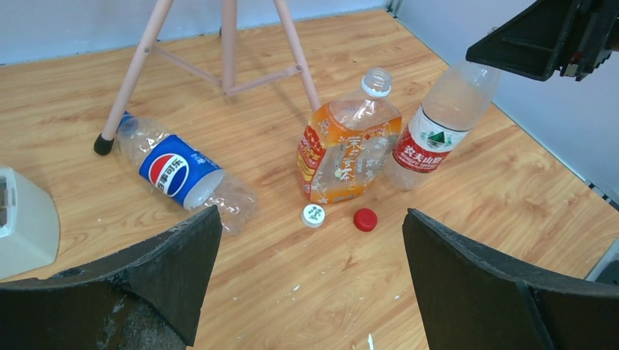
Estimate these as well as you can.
relative to the Pepsi bottle seen at x=179, y=170, is the red cap seen at x=366, y=219 left or right in the picture?
right

Which way across the photo must the Pepsi bottle seen at x=179, y=170 be dragged so that it reaches the white cap seen at x=312, y=215? Answer right or left.
right

In the image, going from the white cap seen at x=312, y=215 to the orange bottle seen at x=353, y=129, is the direction up or down?
up

In the robot's view, is the Pepsi bottle seen at x=179, y=170 wider than 3.9 cm?
yes

To reach the red cap seen at x=366, y=219, which vertical direction in the picture must the orange bottle seen at x=353, y=129 travel?
down

